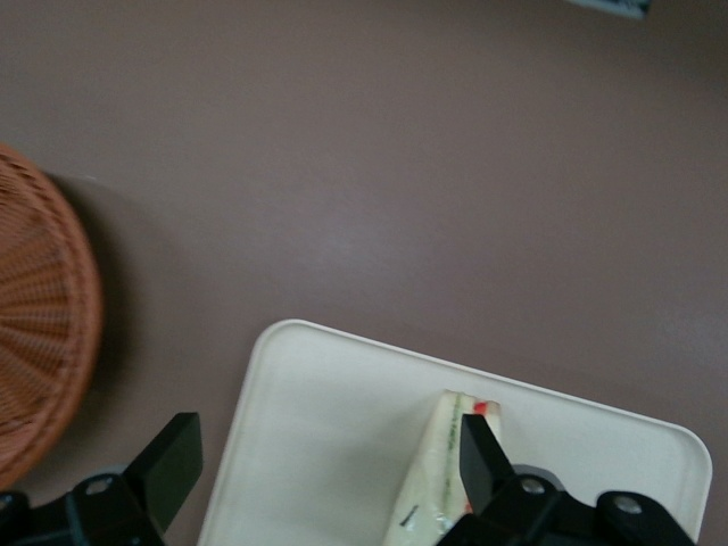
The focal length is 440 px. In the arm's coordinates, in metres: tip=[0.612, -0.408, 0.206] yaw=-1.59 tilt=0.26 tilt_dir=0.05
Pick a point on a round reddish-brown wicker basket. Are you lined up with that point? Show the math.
Round reddish-brown wicker basket: at (49, 278)
Spot straight below the gripper: (356, 364)
Offset right in the picture ≈ -0.249 m
Offset up in the picture ≈ 0.074 m
Picture right, in the arm's axes = (cos(yaw), sin(yaw)) = (cos(-1.59), sin(-1.59)) = (-0.019, -1.000)
Picture up, in the arm's axes = (-sin(yaw), cos(yaw)) = (1.000, -0.019)
Move = offset right · picture right + offset up · picture up = -0.249 · (-0.019, -1.000) + 0.074 · (1.000, -0.019) = (0.079, 0.248) m
Goal = tip + move = (0.612, -0.408) + (0.079, 0.248) = (0.691, -0.160) m
Length of the move = √(0.079² + 0.248²) = 0.260 m
Lined up (within 0.02 m)? 0.260 ≥ 0.02, so no
